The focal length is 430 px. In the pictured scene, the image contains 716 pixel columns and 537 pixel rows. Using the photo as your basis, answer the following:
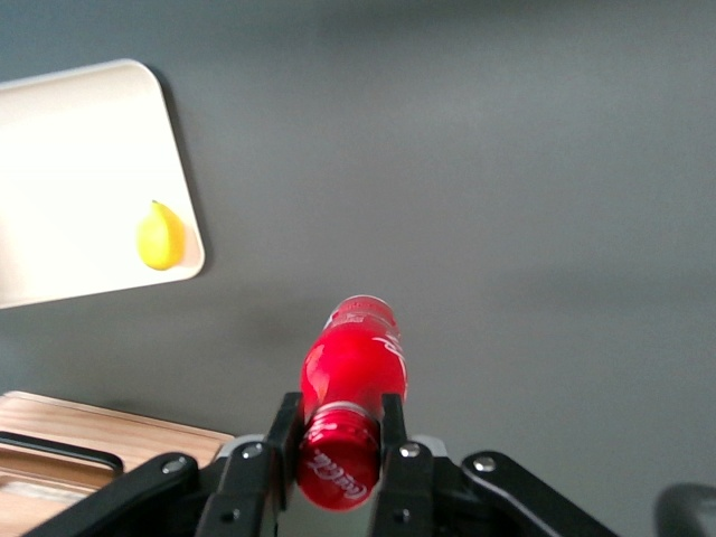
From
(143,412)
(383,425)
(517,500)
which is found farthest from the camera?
(143,412)

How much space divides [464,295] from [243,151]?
0.33m

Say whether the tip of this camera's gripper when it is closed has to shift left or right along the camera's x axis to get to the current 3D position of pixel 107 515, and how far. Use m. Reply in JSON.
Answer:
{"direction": "left", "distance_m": 0.043}

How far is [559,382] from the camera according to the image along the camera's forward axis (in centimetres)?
58.8

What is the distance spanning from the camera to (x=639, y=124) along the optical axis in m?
0.50

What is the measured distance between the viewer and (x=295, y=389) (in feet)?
1.98

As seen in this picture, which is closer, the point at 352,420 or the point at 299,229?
the point at 352,420

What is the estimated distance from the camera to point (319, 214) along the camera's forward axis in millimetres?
539

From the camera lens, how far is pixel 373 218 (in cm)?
53.8

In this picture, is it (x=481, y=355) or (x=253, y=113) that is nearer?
(x=253, y=113)

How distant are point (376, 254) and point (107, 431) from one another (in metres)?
0.44

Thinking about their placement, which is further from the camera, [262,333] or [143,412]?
[143,412]

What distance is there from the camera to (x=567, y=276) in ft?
1.80

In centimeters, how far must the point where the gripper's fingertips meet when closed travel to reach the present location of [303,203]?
40.9

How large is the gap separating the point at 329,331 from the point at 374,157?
1.146 feet

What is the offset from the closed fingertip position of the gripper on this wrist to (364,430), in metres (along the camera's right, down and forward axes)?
(0.010, -0.003, -0.021)

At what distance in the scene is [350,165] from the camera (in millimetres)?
522

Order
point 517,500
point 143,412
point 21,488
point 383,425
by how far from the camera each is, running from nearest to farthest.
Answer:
point 517,500
point 383,425
point 21,488
point 143,412

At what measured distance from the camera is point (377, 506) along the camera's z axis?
8.1 centimetres

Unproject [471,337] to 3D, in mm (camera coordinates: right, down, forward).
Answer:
(144, 91, 575)

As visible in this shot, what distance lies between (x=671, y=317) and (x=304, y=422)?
1.941ft

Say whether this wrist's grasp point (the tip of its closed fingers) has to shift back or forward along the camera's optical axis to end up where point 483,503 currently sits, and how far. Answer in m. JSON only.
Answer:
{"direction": "back", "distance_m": 0.061}

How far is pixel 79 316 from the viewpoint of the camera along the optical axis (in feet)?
1.92

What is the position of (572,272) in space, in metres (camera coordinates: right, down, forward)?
(0.266, 0.004, 0.547)

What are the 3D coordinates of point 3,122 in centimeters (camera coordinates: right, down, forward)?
(-43.9, -17.9, 52.2)

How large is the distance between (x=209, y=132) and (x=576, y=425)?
2.060 ft

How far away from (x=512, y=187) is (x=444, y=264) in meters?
0.12
